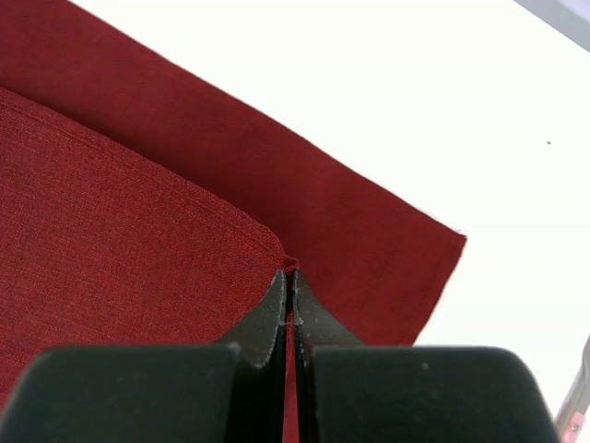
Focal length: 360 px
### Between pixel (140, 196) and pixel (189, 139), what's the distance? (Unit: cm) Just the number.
4.5

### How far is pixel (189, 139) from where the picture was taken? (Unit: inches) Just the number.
8.8

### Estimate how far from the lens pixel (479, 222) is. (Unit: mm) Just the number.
265

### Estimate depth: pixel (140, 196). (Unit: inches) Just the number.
8.4

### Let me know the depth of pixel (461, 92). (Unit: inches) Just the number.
10.2

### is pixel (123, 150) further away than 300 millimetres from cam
No

